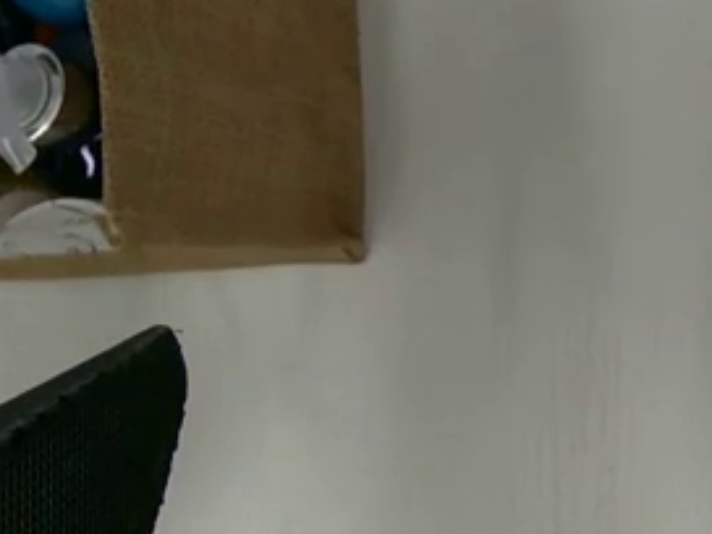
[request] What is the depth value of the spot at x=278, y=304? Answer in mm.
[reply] Roughly 451mm.
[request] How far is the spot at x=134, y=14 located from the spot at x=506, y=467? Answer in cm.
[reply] It's about 21.9cm.
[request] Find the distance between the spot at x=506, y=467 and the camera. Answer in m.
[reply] It's 0.407m away.
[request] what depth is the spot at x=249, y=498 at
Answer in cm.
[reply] It's 45.2cm away.
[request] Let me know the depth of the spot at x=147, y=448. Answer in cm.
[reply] 14.2cm.
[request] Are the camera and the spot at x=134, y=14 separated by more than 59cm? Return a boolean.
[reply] false
